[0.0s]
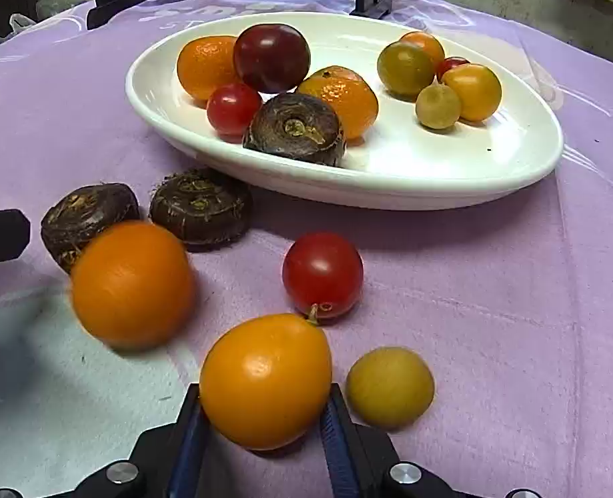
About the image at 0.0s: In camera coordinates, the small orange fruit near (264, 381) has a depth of 9.7 cm.
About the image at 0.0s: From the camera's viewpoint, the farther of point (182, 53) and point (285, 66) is point (182, 53).
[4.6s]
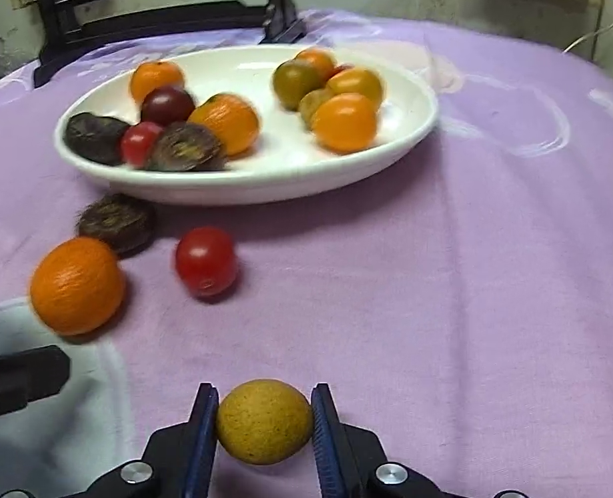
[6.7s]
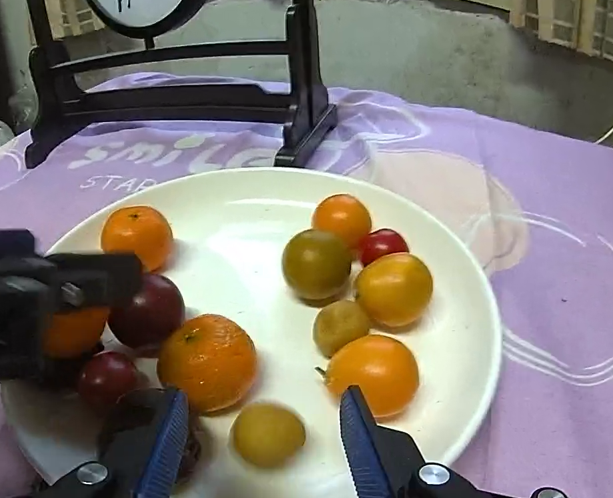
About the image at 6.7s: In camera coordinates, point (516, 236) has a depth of 26.8 cm.
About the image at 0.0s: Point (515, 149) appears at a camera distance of 21.5 cm.
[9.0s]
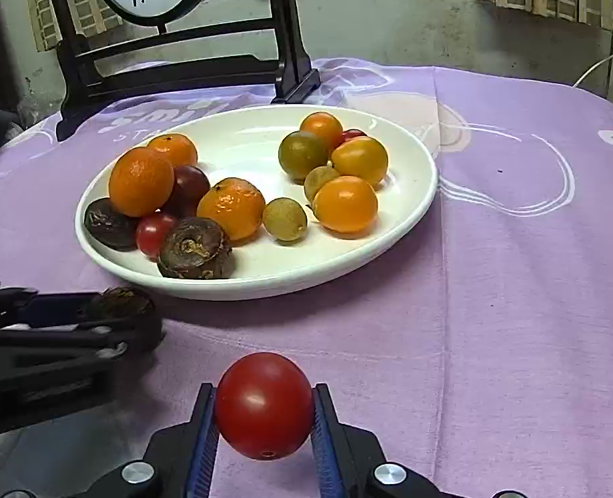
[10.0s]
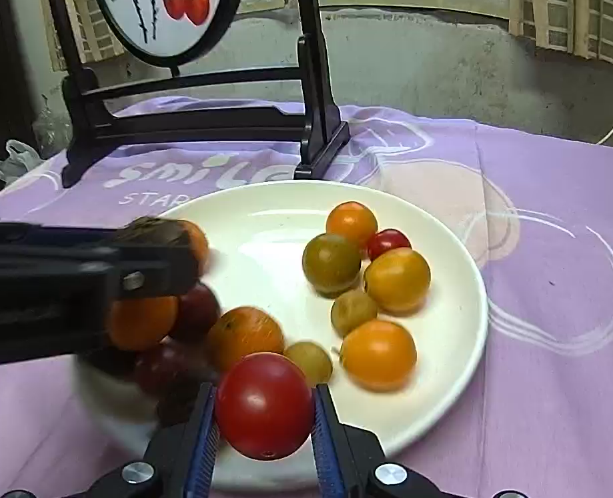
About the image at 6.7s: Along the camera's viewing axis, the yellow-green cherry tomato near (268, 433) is 14.3 cm out.
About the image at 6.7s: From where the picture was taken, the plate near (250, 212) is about 28.8 cm away.
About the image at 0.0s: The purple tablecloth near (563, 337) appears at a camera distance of 14.4 cm.
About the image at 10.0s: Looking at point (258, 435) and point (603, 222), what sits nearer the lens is point (258, 435).
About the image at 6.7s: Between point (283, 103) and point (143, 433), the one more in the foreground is point (143, 433).
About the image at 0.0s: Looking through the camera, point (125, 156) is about 21.2 cm away.
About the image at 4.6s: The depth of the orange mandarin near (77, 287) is 14.5 cm.
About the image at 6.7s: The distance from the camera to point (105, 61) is 39.9 cm.
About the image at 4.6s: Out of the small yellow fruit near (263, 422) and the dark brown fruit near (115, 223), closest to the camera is the small yellow fruit.
